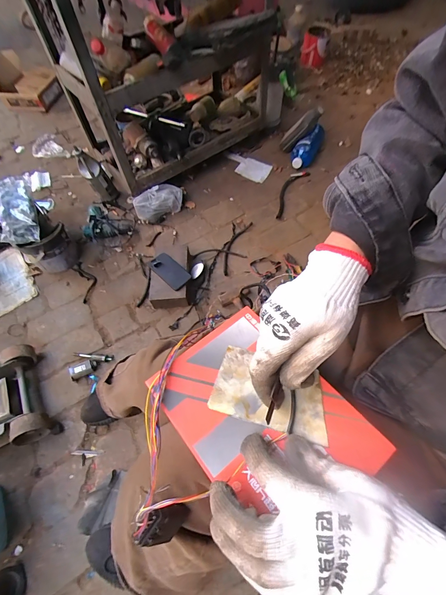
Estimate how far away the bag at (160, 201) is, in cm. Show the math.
Opposite edges: (135, 213), (182, 191)
Actual size ≈ 20.1 cm
Size in pixels = √((182 − 135)² + (213 − 191)²) = 52 px
Focal length ≈ 300 px
Depth = focal length × actual size ÷ size in pixels = 300 × 20.1 ÷ 52 = 116.0 cm
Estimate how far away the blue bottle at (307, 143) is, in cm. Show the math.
Opposite edges: (323, 128), (293, 168)
Actual size ≈ 21.8 cm
Size in pixels = √((323 − 293)² + (168 − 128)²) = 50 px
Depth = focal length × actual size ÷ size in pixels = 300 × 21.8 ÷ 50 = 130.8 cm
